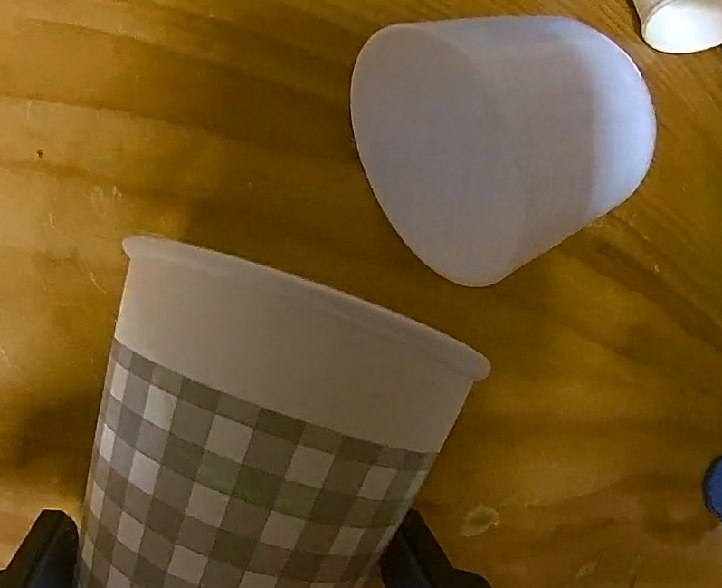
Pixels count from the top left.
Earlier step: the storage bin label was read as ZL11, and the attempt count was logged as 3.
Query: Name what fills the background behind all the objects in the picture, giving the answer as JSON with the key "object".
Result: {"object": "wooden surface"}
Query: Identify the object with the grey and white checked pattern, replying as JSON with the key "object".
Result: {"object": "paper cup"}
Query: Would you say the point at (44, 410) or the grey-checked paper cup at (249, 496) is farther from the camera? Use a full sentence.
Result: In this photo, of the point at (44, 410) and the grey-checked paper cup at (249, 496), the more distant one is the point at (44, 410).
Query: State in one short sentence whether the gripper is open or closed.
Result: The gripper is open, with its fingers spread apart on either side of a cup.
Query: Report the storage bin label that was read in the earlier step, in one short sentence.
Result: The storage bin label was read as ZL11.
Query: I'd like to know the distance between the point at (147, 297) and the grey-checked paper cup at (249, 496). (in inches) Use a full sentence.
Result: The point at (147, 297) and the grey-checked paper cup at (249, 496) sit about 1.2 in from each other.
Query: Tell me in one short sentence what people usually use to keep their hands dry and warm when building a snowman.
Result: People usually wear waterproof gloves or mittens.
